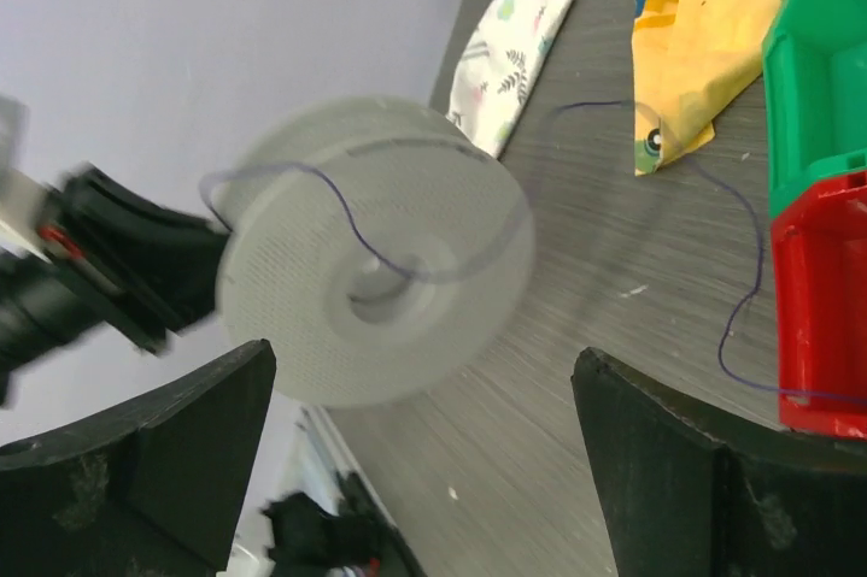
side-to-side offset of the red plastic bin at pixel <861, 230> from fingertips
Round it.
24cm right.
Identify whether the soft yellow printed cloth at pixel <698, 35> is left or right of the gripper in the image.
Right.
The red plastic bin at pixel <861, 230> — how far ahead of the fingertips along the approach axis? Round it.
12cm.
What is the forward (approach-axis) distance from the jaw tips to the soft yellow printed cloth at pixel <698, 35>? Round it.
31cm.
